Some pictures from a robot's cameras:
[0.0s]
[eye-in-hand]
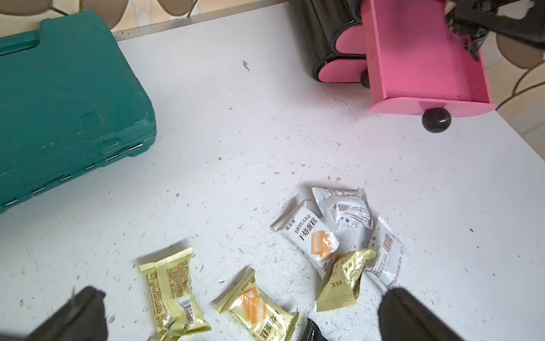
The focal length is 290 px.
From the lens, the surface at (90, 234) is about 29.5 cm away.
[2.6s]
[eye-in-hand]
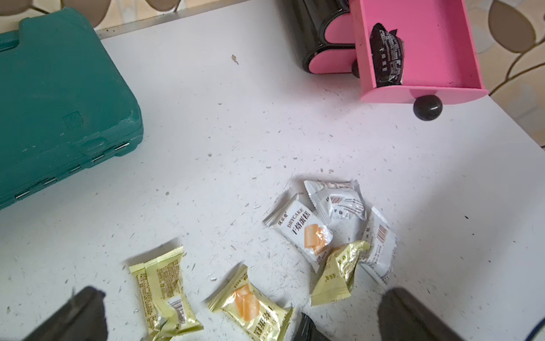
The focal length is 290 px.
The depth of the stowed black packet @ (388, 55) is 34.3 cm.
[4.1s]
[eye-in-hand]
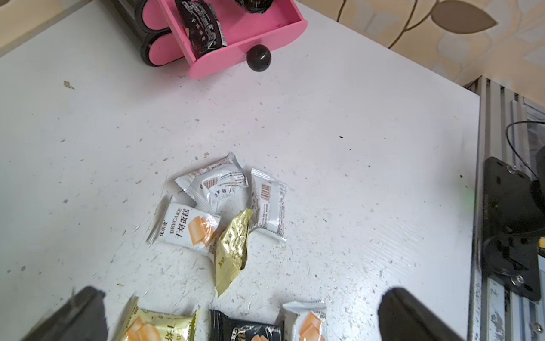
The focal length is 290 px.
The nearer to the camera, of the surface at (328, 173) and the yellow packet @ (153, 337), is the yellow packet @ (153, 337).
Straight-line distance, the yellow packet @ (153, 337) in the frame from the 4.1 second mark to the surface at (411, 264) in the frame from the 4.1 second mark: 31.5 cm.
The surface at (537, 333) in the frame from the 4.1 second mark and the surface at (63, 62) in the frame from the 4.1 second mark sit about 71.5 cm from each other.
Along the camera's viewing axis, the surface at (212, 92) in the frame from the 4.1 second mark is 43.6 cm out.
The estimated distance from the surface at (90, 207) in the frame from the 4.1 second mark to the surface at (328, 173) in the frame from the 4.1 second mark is 31.1 cm.
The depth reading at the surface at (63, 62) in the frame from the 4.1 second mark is 38.8 cm.
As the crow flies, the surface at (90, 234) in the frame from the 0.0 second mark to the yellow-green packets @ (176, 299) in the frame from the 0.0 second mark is 11.4 cm.
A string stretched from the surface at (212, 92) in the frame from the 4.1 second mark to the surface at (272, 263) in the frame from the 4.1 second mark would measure 24.9 cm.
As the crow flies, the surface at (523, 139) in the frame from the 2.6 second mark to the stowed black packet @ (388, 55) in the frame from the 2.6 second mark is 41.5 cm.
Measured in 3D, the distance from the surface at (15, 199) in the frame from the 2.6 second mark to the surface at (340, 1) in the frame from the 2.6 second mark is 42.1 cm.
